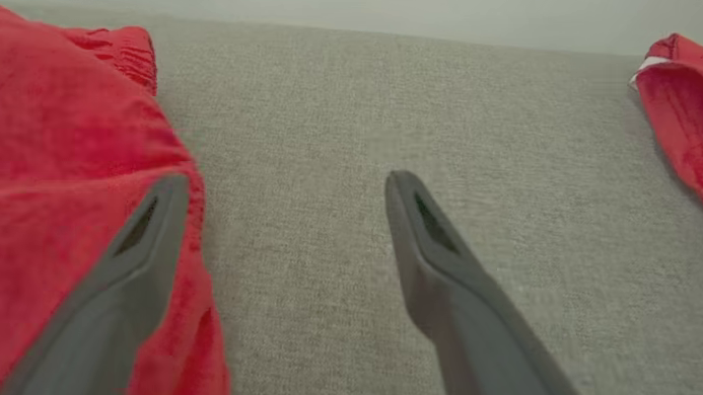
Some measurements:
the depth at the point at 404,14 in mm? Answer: Somewhere near 489 mm.
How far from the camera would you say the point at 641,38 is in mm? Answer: I'd estimate 500 mm.
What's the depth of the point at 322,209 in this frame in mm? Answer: 202 mm from the camera.
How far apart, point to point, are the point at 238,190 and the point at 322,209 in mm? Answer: approx 36 mm
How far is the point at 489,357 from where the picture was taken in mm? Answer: The camera is 72 mm from the point at 489,357.
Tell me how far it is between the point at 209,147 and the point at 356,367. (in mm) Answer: That's roughly 119 mm.
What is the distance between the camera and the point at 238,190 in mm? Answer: About 204 mm.
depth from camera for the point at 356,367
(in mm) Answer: Depth: 159 mm.
